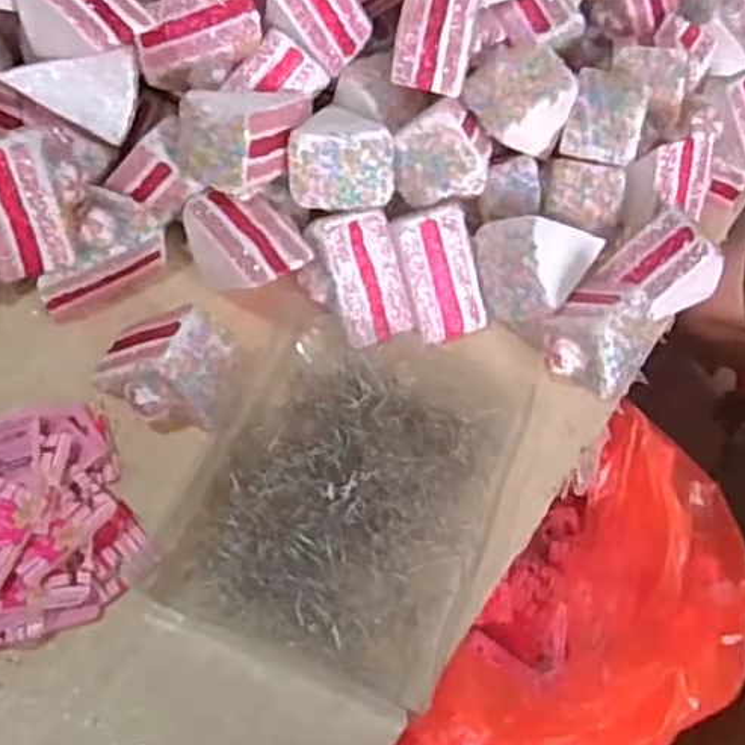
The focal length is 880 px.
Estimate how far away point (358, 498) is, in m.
0.53
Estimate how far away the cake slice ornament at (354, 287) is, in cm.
61.1
